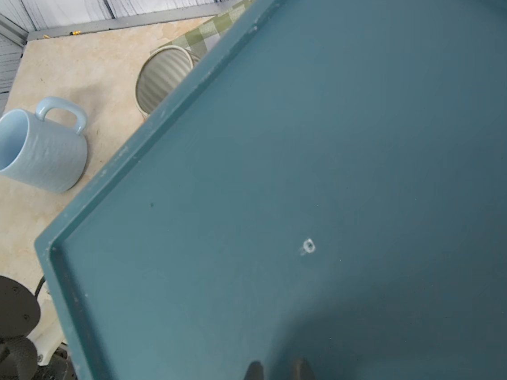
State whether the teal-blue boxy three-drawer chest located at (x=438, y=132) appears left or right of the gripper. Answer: Right, that's it.
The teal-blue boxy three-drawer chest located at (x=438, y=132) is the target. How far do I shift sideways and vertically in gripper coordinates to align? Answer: Shift 2.1 in to the right and 2.3 in up.
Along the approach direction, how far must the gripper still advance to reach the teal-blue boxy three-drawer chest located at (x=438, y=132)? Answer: Roughly 1.6 in ahead of the tips.
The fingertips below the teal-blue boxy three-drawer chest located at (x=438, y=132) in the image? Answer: Yes.
